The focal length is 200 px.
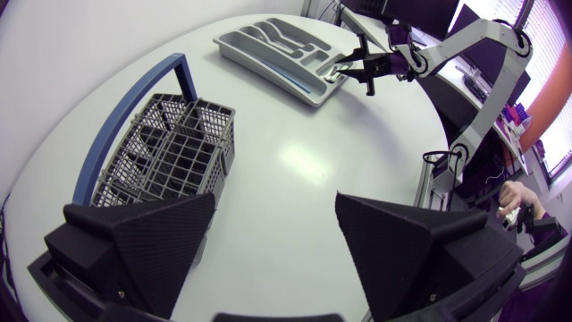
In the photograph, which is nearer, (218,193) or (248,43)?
(218,193)

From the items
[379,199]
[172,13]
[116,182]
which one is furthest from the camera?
[172,13]

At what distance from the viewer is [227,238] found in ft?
0.959

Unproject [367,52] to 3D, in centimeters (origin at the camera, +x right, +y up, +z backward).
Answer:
(22.8, 23.6, -43.6)

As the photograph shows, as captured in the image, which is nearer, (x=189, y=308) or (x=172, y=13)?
(x=189, y=308)

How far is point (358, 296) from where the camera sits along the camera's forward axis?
0.258 meters

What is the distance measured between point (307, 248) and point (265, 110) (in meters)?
0.298

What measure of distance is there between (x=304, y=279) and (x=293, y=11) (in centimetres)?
138.5

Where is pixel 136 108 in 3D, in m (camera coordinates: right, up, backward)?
(-0.346, 0.091, -0.403)

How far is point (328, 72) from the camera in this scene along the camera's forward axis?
563 mm

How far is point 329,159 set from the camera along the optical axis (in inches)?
15.77

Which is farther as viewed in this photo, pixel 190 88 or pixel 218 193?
pixel 218 193

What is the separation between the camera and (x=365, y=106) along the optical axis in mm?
511

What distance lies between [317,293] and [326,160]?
25.4cm

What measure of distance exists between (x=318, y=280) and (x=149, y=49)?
0.799 metres

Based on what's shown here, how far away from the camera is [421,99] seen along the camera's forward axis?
1.980 ft

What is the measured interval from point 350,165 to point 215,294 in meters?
0.348

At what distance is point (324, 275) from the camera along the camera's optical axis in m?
0.277

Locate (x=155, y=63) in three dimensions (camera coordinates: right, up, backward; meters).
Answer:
(-0.372, 0.251, -0.502)

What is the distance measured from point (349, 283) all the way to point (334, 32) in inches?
35.28

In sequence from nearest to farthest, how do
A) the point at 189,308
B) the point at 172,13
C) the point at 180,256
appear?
the point at 180,256
the point at 189,308
the point at 172,13

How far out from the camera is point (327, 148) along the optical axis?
0.415 metres

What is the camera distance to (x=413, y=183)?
0.398 m
